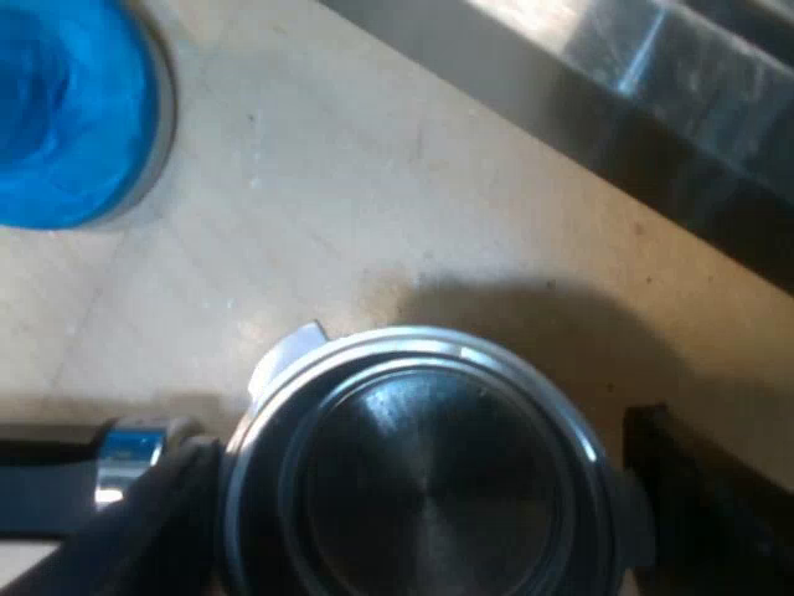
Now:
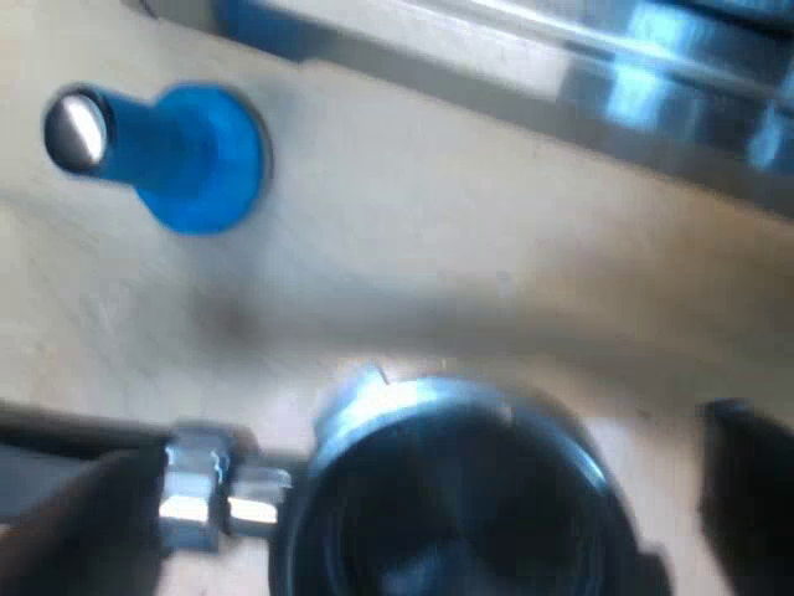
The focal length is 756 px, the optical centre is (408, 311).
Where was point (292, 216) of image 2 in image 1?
[193, 226]
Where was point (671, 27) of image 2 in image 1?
out of view
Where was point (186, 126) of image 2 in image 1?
[4, 31]
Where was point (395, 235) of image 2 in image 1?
[365, 302]
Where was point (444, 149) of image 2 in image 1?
[483, 177]
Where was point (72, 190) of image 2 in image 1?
out of view
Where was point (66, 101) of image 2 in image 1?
out of view
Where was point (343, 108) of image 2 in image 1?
[317, 59]
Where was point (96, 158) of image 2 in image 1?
out of view
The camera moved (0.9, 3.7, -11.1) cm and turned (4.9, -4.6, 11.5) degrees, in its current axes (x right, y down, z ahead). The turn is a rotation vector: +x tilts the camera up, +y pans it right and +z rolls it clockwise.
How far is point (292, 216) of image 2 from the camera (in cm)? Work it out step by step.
Same point in image 1: (193, 226)
Lens distortion: small
With the camera's turn undone = (193, 226) rotated by (-4.9, 4.6, -11.5) degrees = (252, 329)
Shift in y = 329 - 216 = 113 px
Pixels from centre = 329 - 311 = 18 px
Depth = (focal length * move down - pixels from centre * move ahead) / shift = (756 * 3.7 - 18 * (-11.1)) / 113 = (2797.2 - (-199.8)) / 113 = 2997 / 113 = 26.5 cm
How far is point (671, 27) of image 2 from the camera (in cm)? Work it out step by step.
Same point in image 1: out of view, so can't triangulate
Estimated depth ≈ 17.6 cm
